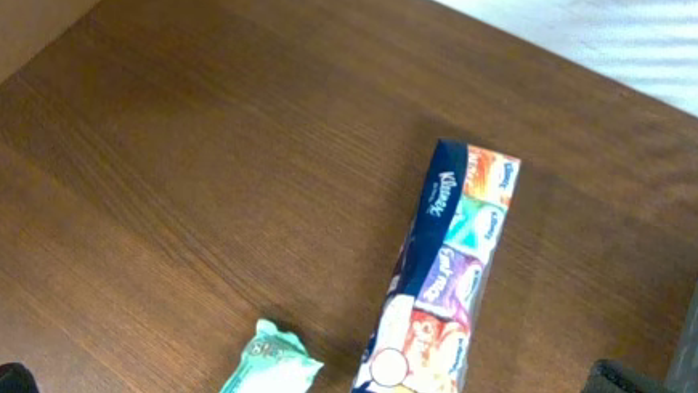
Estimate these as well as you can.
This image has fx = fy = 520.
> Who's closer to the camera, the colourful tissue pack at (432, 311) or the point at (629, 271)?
the colourful tissue pack at (432, 311)
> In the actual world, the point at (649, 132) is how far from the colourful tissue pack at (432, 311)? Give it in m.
0.327 m
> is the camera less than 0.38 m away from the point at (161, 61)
no
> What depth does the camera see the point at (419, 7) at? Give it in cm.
62.4 cm
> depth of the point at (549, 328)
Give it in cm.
44.0 cm
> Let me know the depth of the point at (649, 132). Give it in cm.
54.0 cm
